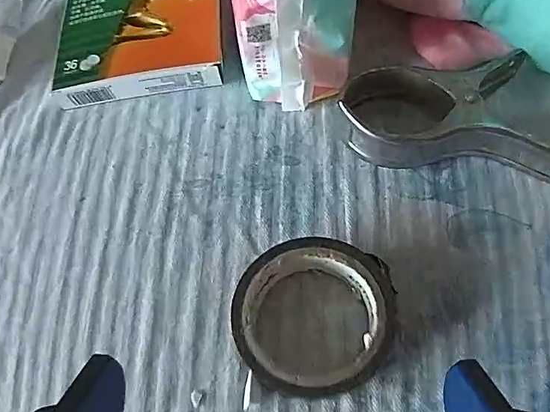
**Locate the black tape roll with one point.**
313,316

